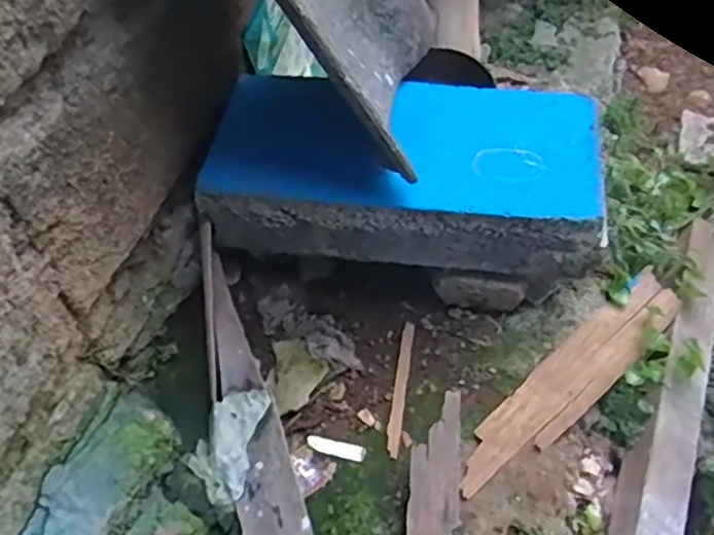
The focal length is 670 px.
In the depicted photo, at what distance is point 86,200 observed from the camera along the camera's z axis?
0.558 meters

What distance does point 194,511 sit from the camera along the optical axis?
0.633 metres

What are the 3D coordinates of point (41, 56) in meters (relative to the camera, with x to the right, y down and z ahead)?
(-0.222, -0.149, 0.472)

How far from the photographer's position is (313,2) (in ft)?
1.956

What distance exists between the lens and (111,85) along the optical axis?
0.560 metres

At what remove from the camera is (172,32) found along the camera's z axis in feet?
2.066

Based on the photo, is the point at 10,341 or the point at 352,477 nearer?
the point at 10,341

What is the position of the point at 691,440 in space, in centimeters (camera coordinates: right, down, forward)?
(34.3, 17.8, 68.9)

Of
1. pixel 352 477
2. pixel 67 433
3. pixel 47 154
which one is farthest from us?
pixel 352 477

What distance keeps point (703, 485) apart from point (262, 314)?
49.6cm

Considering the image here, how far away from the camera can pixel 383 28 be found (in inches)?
27.60

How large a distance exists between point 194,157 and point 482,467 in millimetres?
433

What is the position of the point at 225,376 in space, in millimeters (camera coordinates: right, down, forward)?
(-135, 112, 692)

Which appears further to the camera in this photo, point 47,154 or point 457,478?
point 457,478

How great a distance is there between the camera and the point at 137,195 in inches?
24.66

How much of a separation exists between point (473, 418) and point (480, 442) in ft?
0.100

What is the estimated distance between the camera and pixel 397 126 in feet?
2.305

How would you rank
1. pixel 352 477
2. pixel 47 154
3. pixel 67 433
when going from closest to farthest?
pixel 47 154 → pixel 67 433 → pixel 352 477

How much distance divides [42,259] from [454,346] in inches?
16.44

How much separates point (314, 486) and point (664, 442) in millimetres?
350

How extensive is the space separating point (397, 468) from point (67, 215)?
0.380m

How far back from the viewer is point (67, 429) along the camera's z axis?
0.593 m

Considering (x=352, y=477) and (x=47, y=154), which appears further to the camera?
(x=352, y=477)
